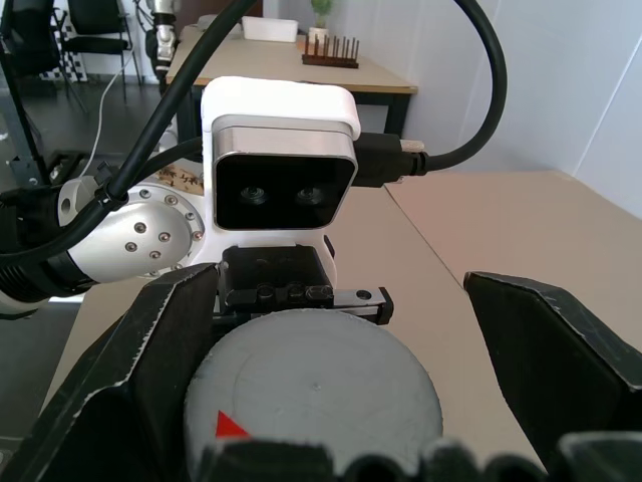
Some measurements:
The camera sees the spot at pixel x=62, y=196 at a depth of 20.0 cm.
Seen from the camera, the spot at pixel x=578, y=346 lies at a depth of 6.4 cm.
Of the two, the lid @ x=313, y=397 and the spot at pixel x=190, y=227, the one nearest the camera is the lid @ x=313, y=397.
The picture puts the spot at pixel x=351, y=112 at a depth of 11.7 cm.
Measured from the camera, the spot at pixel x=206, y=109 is 10.9 cm away.
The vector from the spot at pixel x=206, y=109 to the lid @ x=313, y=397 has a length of 8.0 cm.
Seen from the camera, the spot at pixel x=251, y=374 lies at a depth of 8.0 cm.
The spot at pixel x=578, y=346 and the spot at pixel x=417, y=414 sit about 3.1 cm from each other.
